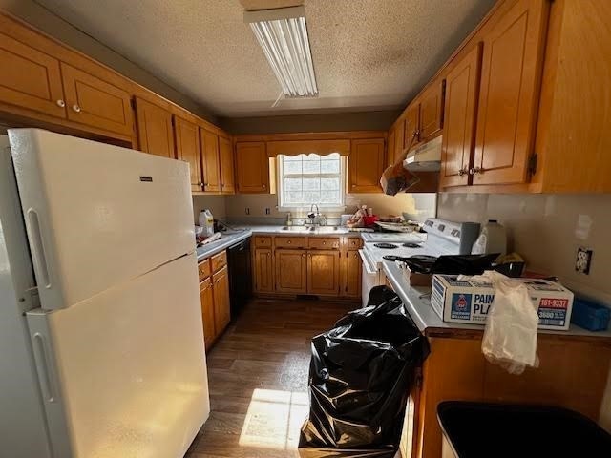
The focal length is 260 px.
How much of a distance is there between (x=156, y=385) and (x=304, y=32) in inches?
80.5

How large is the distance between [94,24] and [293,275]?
276cm

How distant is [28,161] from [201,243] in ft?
5.74

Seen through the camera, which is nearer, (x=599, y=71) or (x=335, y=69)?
(x=599, y=71)

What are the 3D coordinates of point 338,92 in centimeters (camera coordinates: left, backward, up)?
(-34, -269, 143)

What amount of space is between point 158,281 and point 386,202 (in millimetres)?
3095

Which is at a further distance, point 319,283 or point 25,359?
point 319,283

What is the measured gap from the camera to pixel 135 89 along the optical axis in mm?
1734

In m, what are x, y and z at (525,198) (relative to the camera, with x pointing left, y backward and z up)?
(-1.16, -1.35, 0.16)

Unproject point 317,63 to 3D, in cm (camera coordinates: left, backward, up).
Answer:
(-10, -205, 132)

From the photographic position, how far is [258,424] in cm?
159

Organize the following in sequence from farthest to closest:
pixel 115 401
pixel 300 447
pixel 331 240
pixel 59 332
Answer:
pixel 331 240 → pixel 300 447 → pixel 115 401 → pixel 59 332

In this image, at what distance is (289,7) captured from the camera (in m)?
1.37

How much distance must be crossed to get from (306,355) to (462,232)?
1575 millimetres

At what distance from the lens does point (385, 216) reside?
142 inches

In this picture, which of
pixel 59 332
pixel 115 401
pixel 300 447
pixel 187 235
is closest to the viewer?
pixel 59 332

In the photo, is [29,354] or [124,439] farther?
[124,439]

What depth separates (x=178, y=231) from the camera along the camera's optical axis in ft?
4.19

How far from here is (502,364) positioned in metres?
0.87

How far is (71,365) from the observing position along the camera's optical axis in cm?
78

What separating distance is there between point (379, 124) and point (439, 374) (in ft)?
10.3

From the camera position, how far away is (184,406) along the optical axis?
1.32m

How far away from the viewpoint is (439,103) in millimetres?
1718
